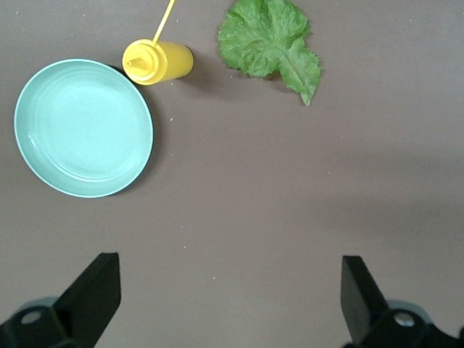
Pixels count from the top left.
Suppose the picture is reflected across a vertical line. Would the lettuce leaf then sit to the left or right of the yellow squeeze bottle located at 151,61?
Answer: left
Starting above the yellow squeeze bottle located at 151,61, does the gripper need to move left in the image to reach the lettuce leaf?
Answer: no
